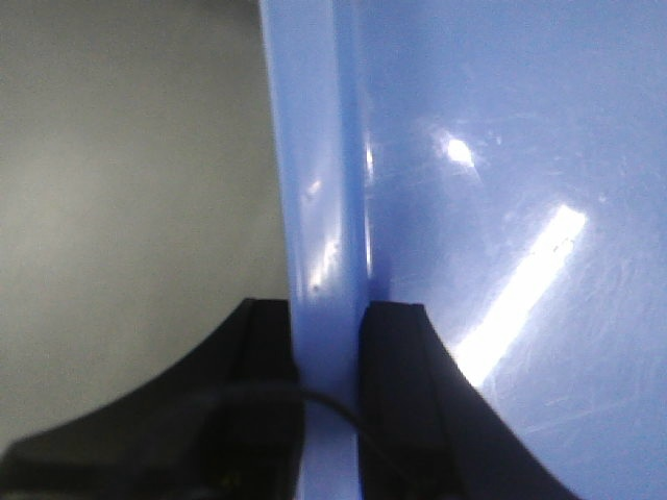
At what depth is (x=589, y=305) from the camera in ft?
0.53

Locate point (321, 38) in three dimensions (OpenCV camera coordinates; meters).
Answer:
(0.000, -0.035, 0.094)

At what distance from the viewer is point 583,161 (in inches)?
5.97

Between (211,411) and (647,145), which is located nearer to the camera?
(211,411)

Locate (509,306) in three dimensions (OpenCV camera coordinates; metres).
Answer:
(0.058, 0.025, 0.160)

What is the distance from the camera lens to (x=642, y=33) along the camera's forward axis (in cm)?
14.8

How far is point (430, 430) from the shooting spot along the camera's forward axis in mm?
71

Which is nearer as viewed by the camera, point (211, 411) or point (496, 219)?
point (211, 411)

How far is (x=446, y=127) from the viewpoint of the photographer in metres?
0.15

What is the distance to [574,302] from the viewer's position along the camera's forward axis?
16.0 centimetres

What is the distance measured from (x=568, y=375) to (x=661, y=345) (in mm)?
29

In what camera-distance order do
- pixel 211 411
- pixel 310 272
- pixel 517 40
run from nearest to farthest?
pixel 211 411 → pixel 310 272 → pixel 517 40

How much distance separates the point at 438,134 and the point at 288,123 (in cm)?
6.8

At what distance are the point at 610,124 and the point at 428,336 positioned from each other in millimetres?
96

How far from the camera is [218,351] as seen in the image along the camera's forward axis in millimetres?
88

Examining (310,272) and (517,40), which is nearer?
(310,272)

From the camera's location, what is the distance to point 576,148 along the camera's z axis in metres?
0.15

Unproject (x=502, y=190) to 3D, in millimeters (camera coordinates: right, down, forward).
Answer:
(54, -11, 153)

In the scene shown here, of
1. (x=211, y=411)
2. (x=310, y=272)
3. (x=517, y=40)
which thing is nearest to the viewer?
(x=211, y=411)

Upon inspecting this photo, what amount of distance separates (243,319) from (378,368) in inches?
1.16

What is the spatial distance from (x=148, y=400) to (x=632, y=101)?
0.15m

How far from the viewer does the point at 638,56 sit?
0.15 meters

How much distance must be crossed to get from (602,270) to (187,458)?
14.1 cm
